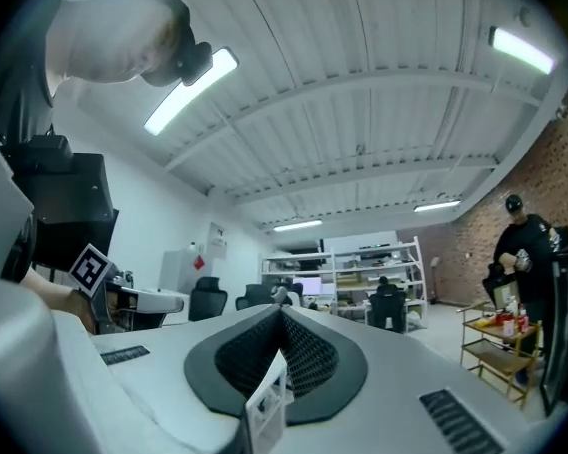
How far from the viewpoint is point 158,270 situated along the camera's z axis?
201.5 centimetres

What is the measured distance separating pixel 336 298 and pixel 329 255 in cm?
134.9

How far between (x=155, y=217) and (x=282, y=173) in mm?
2646

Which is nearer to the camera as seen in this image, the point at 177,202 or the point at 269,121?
the point at 269,121

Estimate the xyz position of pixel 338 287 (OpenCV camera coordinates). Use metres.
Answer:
(1.552, 1.712, 3.981)

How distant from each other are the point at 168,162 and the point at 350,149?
3.505 metres

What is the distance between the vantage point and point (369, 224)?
5.030 metres

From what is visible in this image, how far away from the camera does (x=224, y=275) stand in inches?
128.26

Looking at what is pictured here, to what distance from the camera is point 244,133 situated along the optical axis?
220.2 centimetres

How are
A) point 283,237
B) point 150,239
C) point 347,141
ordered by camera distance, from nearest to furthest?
point 150,239, point 347,141, point 283,237

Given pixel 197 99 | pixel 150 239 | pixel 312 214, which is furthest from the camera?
pixel 312 214

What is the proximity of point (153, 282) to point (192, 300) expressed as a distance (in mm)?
890

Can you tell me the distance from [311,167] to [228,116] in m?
1.848

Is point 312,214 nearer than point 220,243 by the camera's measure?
No

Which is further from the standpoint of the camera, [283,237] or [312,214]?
[283,237]

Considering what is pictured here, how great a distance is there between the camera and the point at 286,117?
6.441 ft

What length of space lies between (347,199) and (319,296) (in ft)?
9.196

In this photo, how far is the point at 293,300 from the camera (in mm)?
2250

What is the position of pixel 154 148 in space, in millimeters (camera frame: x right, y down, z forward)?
(-2470, -1522, 2133)

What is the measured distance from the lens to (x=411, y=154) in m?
2.428

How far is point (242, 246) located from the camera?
419.5 centimetres

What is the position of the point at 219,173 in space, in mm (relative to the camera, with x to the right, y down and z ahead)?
(-1423, -1192, 3071)

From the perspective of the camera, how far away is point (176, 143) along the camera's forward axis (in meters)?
2.163
